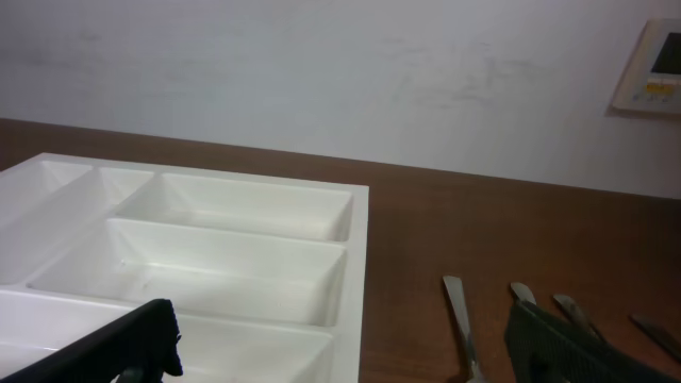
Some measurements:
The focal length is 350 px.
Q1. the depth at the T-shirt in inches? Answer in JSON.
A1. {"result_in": null}

